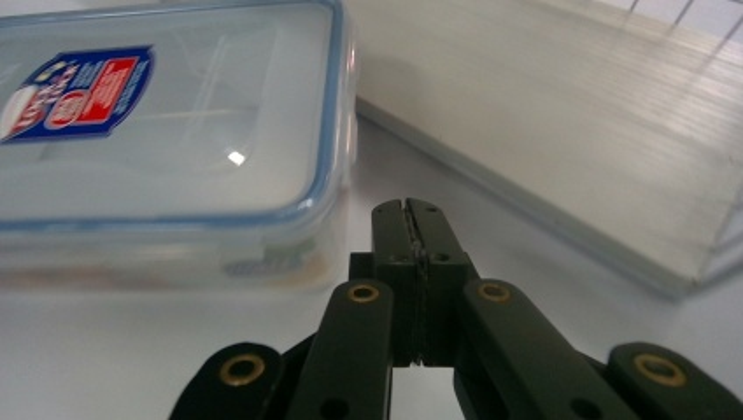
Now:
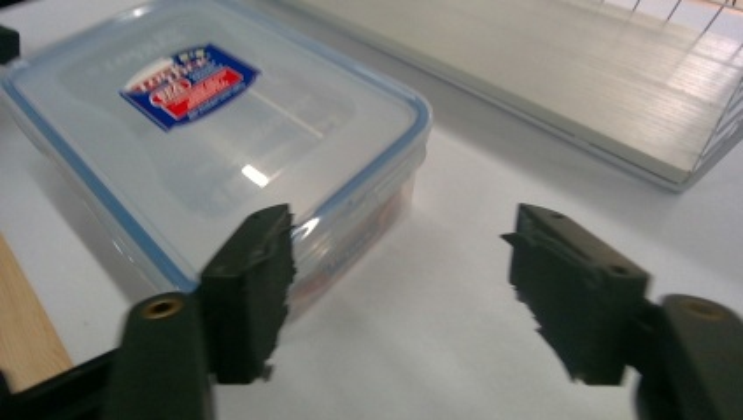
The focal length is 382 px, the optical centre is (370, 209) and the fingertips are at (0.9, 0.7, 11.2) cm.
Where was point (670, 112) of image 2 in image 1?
[670, 175]
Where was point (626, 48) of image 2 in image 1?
[616, 70]
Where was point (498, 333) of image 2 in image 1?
out of view
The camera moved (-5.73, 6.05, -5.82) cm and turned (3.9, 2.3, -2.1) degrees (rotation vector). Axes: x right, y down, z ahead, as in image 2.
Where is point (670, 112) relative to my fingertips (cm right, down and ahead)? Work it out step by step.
Same point in image 1: (670, 175)
Lens distortion: small
Corrected for the turn = (670, 175) rotated by (-3.9, -2.3, 2.1) degrees = (646, 212)
Shift in y = 212 - 112 = 100 px
Pixels from centre = 212 - 209 = 3 px
Depth = (focal length × move down - pixels from centre × move ahead) / shift = (382 × 6.05 - 3 × (-5.82)) / 100 = (2311.1 - (-17.46)) / 100 = 2328.56 / 100 = 23.3 cm
Right of the camera ≈ 18.5 cm
Down from the camera ≈ -6.0 cm
From the fingertips = (right, down, depth) - fingertips = (18.5, -6.0, 23.3) - (0.9, 0.7, 11.2) = (17.6, -6.7, 12.1) cm
Between the fingers? no
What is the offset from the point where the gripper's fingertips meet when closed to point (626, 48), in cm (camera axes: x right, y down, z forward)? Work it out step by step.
Same point in image 1: (616, 70)
Lens distortion: small
Corrected for the turn = (616, 70) rotated by (-3.9, -2.3, 2.1) degrees = (594, 110)
Shift in y = 110 - 48 = 62 px
Pixels from centre = 110 - 209 = -99 px
Depth = (focal length × move down - pixels from centre × move ahead) / shift = (382 × 6.05 - (-99) × (-5.82)) / 62 = (2311.1 - 576.18) / 62 = 1734.92 / 62 = 28.0 cm
Right of the camera ≈ 19.0 cm
Down from the camera ≈ -11.9 cm
From the fingertips = (right, down, depth) - fingertips = (19.0, -11.9, 28.0) - (0.9, 0.7, 11.2) = (18.1, -12.6, 16.8) cm
Between the fingers? no
